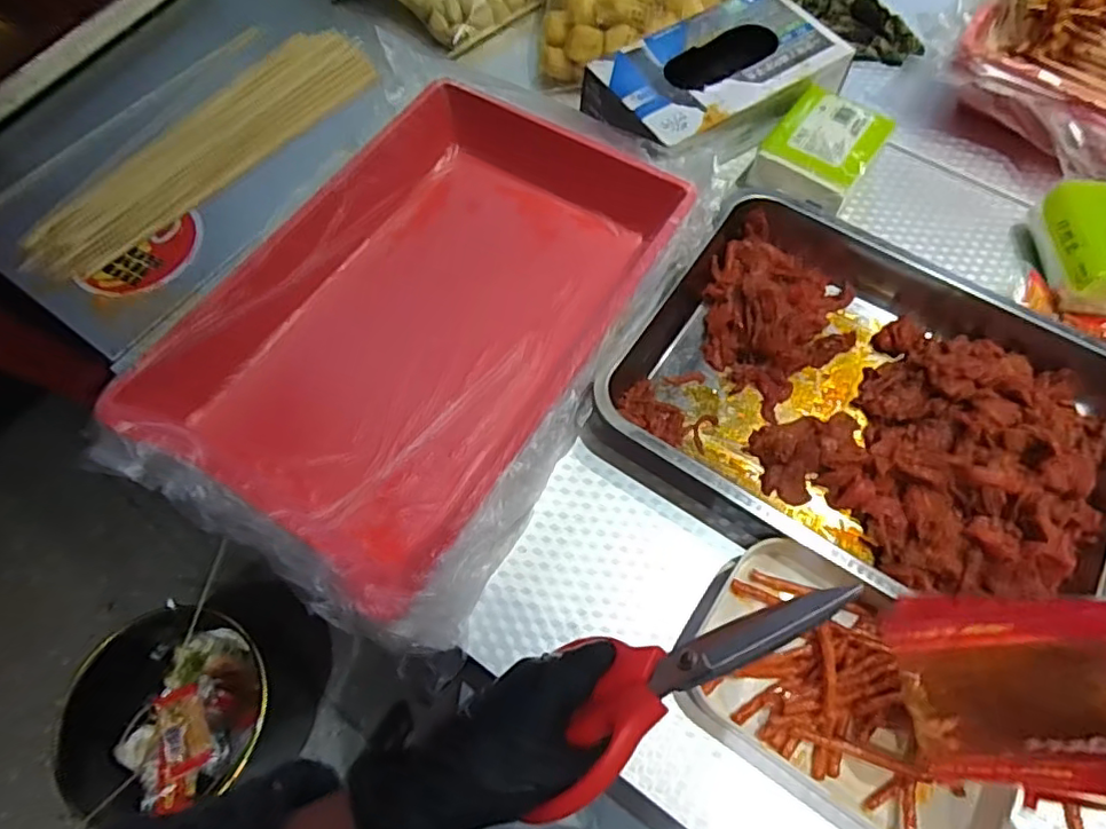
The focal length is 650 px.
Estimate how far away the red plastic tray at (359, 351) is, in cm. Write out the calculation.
Endpoints: (673, 176), (354, 610)
True size ≈ 40.8 cm
Size in the image = √((673 − 354)² + (610 − 176)²) = 539 px
Depth = focal length × true size ÷ size in the image = 650 × 40.8 ÷ 539 = 49.2 cm
